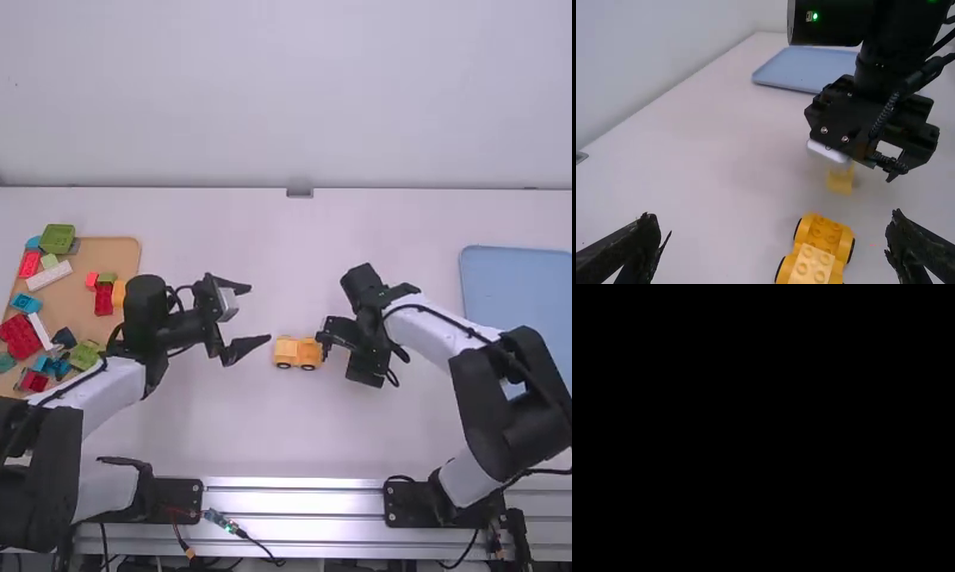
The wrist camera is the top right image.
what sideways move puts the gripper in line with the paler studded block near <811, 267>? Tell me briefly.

0.036 m to the right.

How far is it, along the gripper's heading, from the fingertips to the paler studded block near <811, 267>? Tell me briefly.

Close to 0.065 m.

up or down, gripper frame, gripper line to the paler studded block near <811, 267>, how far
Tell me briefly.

Just 0.116 m down.

